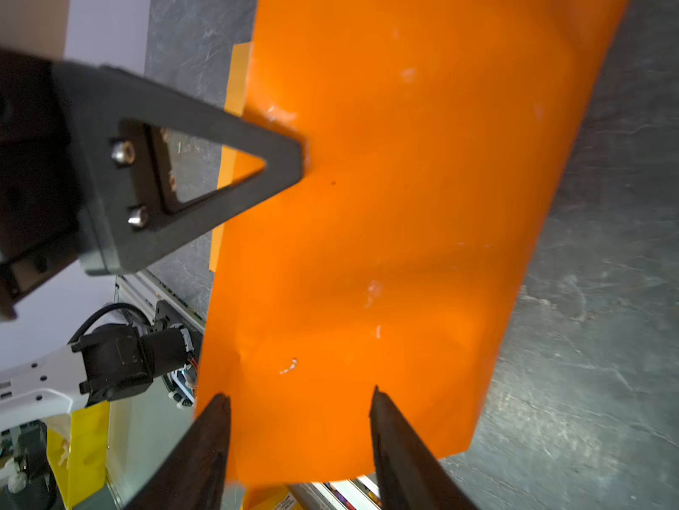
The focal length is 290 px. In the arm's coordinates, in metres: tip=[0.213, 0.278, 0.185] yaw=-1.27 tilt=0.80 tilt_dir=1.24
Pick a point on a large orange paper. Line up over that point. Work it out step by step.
Large orange paper: pixel (347, 285)
Spot straight below the gripper: (435, 307)
Offset right in the picture ≈ -0.013 m
Offset up in the picture ≈ 0.030 m
Picture right, in the arm's axes = (cos(yaw), sin(yaw)) = (cos(-1.27), sin(-1.27)) = (0.296, -0.955)
Picture up, in the arm's axes = (-sin(yaw), cos(yaw)) = (0.955, 0.296)
Move = offset right × picture right + offset up × picture up = -0.013 × (0.296, -0.955) + 0.030 × (0.955, 0.296) = (0.025, 0.021) m
Goal = tip + move = (0.213, 0.278) + (0.025, 0.021) = (0.238, 0.299) m
Distance to move = √(0.025² + 0.021²) = 0.033 m
Lined up before the move (within 0.02 m)? 0.033 ≥ 0.02, so no
